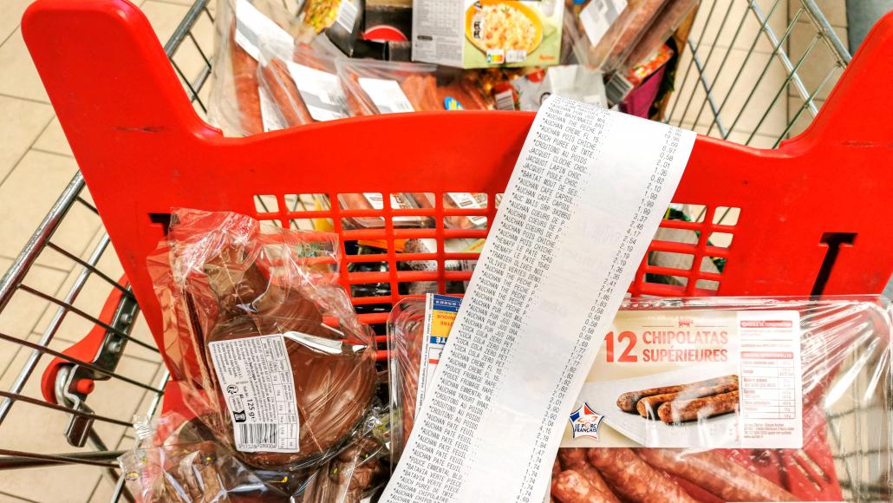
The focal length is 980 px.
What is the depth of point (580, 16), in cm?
87.7
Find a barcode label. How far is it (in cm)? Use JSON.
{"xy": [258, 392], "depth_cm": 55.9}
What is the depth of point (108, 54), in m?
0.52
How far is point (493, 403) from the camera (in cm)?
58.7
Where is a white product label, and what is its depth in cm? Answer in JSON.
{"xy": [693, 382], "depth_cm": 58.9}
